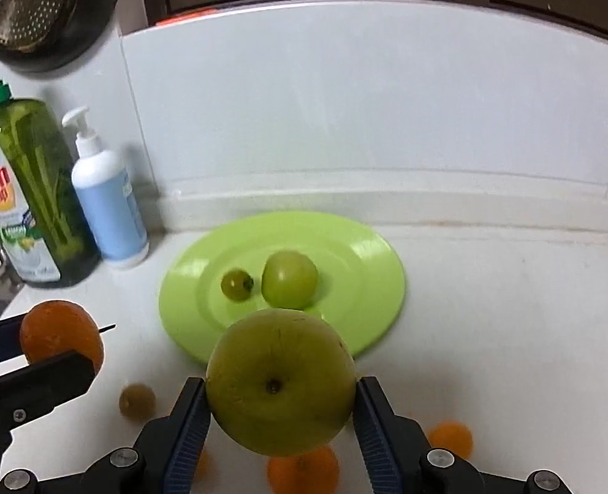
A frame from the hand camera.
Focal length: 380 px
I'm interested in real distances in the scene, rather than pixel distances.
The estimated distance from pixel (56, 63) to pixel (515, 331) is 54.6 cm.
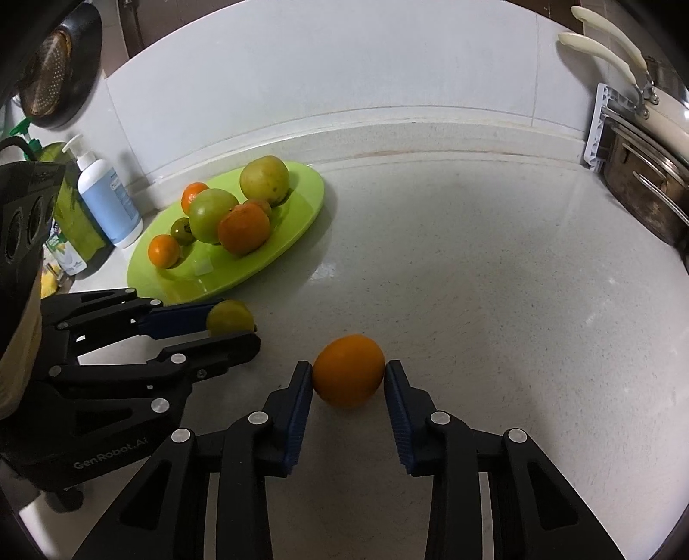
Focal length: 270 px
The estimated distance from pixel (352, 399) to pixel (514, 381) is 9.0 cm.
